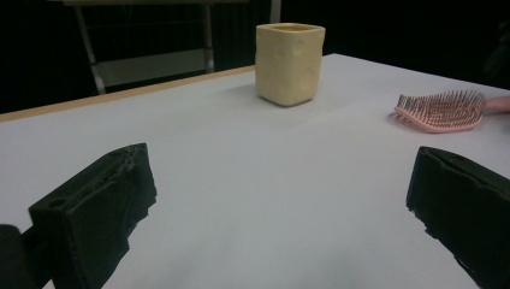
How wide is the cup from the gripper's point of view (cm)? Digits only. 9.9
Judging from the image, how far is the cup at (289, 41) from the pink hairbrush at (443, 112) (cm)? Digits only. 23.4
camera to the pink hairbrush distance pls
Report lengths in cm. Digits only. 35.9
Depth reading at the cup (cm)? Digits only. 34.8
